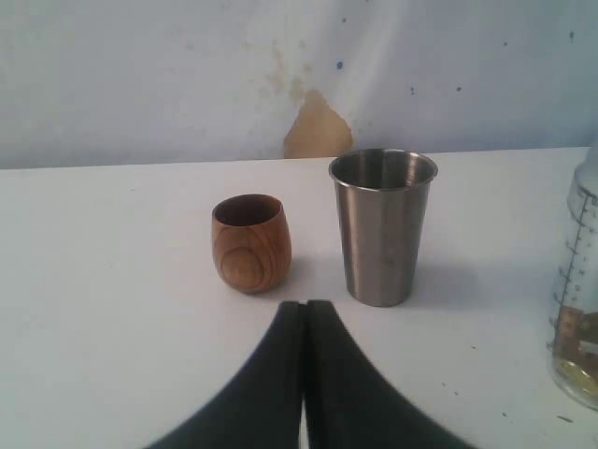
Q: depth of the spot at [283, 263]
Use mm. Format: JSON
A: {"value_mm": 405}
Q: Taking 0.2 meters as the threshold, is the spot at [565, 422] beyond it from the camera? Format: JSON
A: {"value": true}
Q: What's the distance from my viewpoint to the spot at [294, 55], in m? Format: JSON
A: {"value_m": 0.657}
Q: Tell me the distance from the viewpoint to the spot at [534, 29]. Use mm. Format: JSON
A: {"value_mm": 634}
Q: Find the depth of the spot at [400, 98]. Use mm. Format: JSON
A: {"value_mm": 683}
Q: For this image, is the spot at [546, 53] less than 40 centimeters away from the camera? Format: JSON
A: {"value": false}
